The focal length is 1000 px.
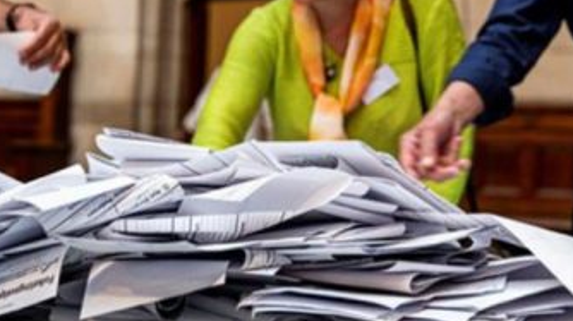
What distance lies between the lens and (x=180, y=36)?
688cm

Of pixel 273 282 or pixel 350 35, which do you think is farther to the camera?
pixel 350 35

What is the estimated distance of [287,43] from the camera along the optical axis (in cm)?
180

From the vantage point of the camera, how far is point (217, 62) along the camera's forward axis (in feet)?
22.9

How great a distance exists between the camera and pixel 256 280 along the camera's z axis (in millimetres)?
634

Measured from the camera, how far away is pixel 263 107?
1902 millimetres

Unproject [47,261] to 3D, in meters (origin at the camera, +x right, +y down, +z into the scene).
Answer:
(-0.15, 0.06, 0.62)

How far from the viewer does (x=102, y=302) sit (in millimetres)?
601

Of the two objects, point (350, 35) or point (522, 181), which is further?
point (522, 181)

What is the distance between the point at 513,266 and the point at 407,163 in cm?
37

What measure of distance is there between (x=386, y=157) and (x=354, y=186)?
0.03m

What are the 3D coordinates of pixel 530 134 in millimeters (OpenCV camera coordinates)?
(1329, -143, 5570)

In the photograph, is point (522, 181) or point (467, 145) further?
point (522, 181)

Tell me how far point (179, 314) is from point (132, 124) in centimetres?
611

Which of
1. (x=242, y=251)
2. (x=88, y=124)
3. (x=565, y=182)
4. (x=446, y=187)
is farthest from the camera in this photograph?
(x=88, y=124)

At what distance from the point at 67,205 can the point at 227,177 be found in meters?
0.11

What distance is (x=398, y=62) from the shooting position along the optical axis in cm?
177

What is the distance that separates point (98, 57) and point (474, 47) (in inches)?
217

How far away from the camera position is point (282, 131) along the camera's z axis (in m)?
1.80

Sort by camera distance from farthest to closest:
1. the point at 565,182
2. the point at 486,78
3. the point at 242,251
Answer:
the point at 565,182 → the point at 486,78 → the point at 242,251

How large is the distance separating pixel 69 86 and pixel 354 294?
244 inches

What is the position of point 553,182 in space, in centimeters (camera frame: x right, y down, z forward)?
(144, 12, 553)

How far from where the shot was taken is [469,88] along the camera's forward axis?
1.27 metres
